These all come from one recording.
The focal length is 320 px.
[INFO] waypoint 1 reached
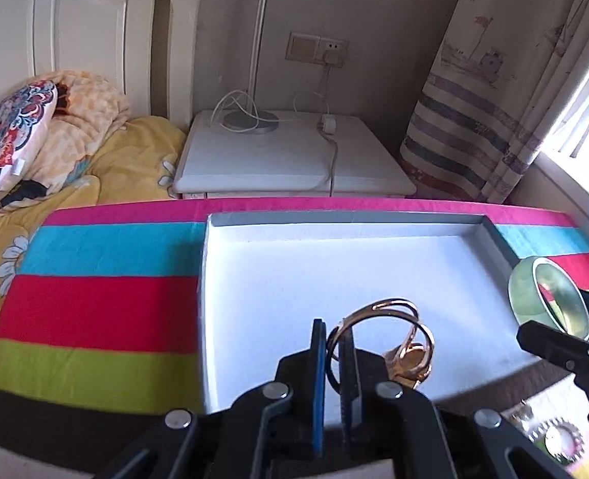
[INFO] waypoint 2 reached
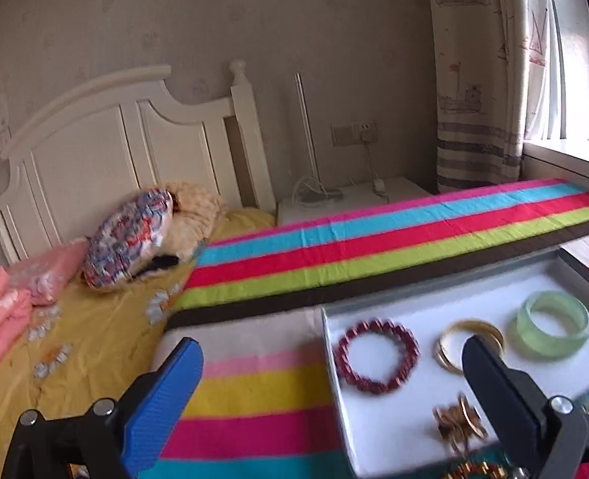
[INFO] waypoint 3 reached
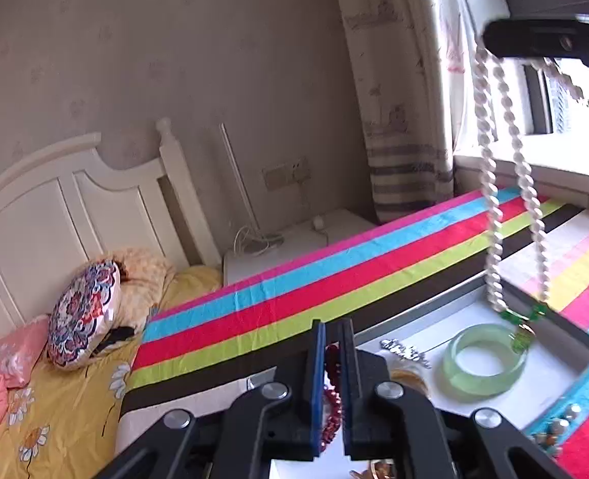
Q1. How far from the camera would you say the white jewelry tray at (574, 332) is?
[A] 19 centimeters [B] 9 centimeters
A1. [A] 19 centimeters

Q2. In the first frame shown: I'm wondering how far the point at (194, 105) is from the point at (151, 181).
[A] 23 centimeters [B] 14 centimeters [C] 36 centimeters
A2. [C] 36 centimeters

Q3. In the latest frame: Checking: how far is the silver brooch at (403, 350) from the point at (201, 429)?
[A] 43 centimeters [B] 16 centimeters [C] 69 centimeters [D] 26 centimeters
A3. [D] 26 centimeters

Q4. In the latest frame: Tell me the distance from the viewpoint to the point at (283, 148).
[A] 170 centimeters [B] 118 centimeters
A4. [B] 118 centimeters

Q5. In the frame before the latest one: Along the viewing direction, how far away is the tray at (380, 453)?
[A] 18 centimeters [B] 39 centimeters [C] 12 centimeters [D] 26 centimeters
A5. [A] 18 centimeters

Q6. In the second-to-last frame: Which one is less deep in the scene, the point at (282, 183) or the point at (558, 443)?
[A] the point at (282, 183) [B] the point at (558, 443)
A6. [B] the point at (558, 443)

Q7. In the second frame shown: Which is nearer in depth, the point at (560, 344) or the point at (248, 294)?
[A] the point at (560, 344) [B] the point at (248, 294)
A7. [A] the point at (560, 344)

